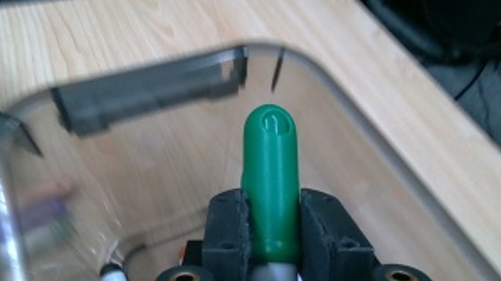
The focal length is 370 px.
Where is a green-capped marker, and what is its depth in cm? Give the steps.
Pixel: (271, 182)
Edges: (242, 184), (298, 184)
Span in pixels = 298 - 242 = 56 px
Real span: about 1.8 cm
Depth = focal length * real span / span in pixels = 370 * 1.8 / 56 = 11.9 cm
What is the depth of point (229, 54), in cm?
19.0
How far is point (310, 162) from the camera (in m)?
0.222
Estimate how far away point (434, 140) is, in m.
0.355
